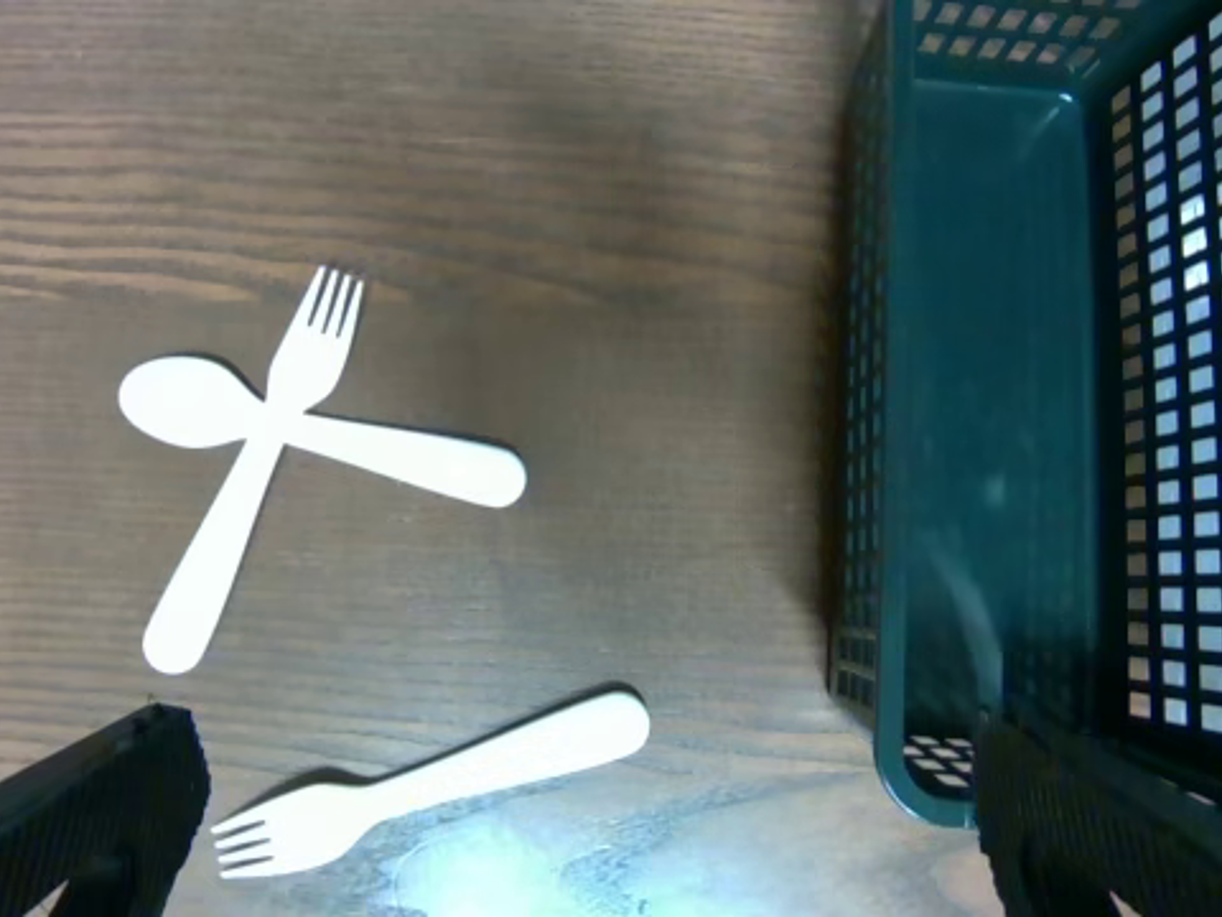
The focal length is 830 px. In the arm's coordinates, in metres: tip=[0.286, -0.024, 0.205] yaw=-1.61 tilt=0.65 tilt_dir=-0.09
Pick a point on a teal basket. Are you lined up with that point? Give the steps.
Teal basket: pixel (1083, 574)
Going straight down, the gripper lands at: (549, 661)
Offset right in the image: about 0.205 m
Offset up in the image: about 0.033 m
Image right, in the arm's axes = (cos(yaw), sin(yaw)) = (cos(-1.61), sin(-1.61)) = (-0.039, -0.999)
Image up, in the arm's axes = (-sin(yaw), cos(yaw)) = (0.999, -0.039)
Move = offset right * image right + offset up * image up = 0.205 * (-0.039, -0.999) + 0.033 * (0.999, -0.039) = (0.025, -0.206) m
New position = tip + move = (0.286, -0.024) + (0.025, -0.206) = (0.311, -0.230) m
Length of the move = sqrt(0.025^2 + (-0.206)^2) = 0.208 m
Lined up (within 0.02 m)? 0.208 >= 0.02, so no
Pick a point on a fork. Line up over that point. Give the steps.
Fork: pixel (301, 829)
Going straight down, the gripper lands at: (549, 661)
Offset right in the image: about -0.087 m
Offset up in the image: about -0.059 m
Image right, in the arm's axes = (cos(yaw), sin(yaw)) = (cos(-1.61), sin(-1.61)) = (-0.039, -0.999)
Image up, in the arm's axes = (-sin(yaw), cos(yaw)) = (0.999, -0.039)
Move = offset right * image right + offset up * image up = -0.087 * (-0.039, -0.999) + (-0.059) * (0.999, -0.039) = (-0.056, 0.089) m
New position = tip + move = (0.286, -0.024) + (-0.056, 0.089) = (0.230, 0.065) m
Length of the move = sqrt((-0.056)^2 + 0.089^2) = 0.105 m
Lined up before the move (within 0.02 m)? 0.105 >= 0.02, so no
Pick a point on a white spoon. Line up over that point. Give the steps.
White spoon: pixel (189, 403)
Going straight down, the gripper lands at: (549, 661)
Offset right in the image: about -0.140 m
Offset up in the image: about 0.095 m
Image right, in the arm's axes = (cos(yaw), sin(yaw)) = (cos(-1.61), sin(-1.61)) = (-0.039, -0.999)
Image up, in the arm's axes = (-sin(yaw), cos(yaw)) = (0.999, -0.039)
Move = offset right * image right + offset up * image up = -0.140 * (-0.039, -0.999) + 0.095 * (0.999, -0.039) = (0.100, 0.136) m
New position = tip + move = (0.286, -0.024) + (0.100, 0.136) = (0.386, 0.112) m
Length of the move = sqrt(0.100^2 + 0.136^2) = 0.169 m
Lined up before the move (within 0.02 m)? 0.169 >= 0.02, so no
